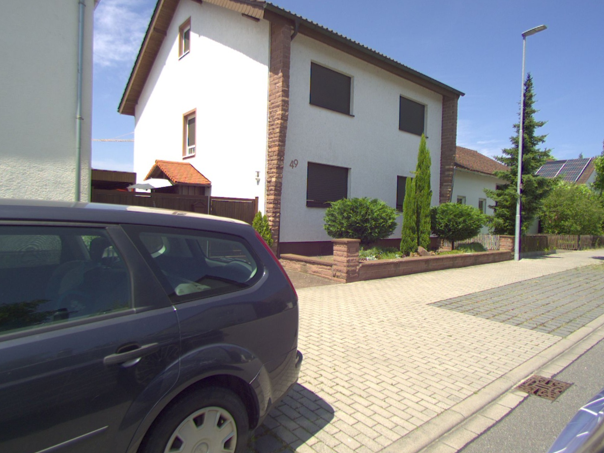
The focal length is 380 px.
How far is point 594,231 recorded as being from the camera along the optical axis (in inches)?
916

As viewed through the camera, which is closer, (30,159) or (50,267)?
(50,267)

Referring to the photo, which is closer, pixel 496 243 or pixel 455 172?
pixel 496 243

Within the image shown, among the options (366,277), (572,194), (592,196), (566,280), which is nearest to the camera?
(366,277)

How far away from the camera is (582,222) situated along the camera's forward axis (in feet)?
70.7

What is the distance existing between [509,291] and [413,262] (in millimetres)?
2350

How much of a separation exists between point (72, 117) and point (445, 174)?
13.9 metres

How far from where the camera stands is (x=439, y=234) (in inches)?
549

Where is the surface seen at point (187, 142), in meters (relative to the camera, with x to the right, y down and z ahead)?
(-4.48, -3.17, 14.65)

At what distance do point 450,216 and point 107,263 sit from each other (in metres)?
12.2

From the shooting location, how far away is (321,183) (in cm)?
1203

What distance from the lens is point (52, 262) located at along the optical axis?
267 cm

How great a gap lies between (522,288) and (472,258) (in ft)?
12.0

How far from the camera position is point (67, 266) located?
2.54m

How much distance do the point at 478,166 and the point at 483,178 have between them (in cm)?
78

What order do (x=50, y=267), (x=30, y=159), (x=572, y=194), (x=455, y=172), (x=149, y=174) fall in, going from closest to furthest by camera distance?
1. (x=50, y=267)
2. (x=30, y=159)
3. (x=149, y=174)
4. (x=455, y=172)
5. (x=572, y=194)

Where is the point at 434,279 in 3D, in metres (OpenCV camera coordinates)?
(3.06, 1.18, 8.97)

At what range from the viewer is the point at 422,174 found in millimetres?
12553

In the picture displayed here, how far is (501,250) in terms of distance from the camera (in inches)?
529

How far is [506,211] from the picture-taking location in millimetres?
14803

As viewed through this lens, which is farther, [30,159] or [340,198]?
[340,198]

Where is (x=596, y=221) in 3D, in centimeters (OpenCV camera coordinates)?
(1694, -30, 2256)

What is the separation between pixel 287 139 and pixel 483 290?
620cm
